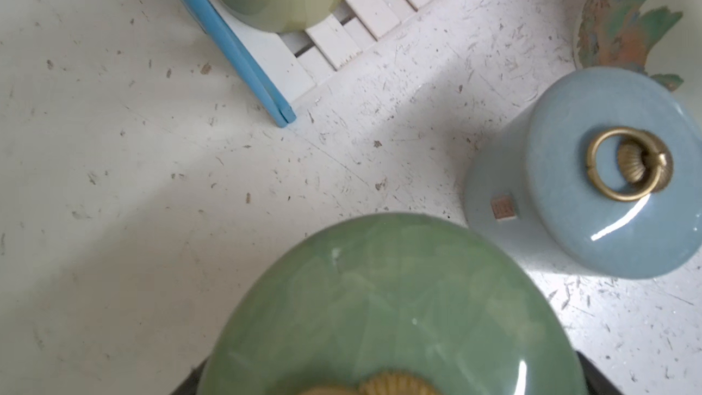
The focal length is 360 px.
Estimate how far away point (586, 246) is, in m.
0.130
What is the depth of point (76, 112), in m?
0.197
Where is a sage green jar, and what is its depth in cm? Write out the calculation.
Location: (385, 318)
Edge pixels: (212, 352), (575, 352)
Size in pixels = 575 - 212 = 363 px
True size ≈ 7.2 cm
Distance = focal length * true size / size in pixels = 360 * 7.2 / 363 = 7.1 cm
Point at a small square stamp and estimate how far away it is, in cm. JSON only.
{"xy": [503, 209], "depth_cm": 16.0}
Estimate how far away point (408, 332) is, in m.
0.065
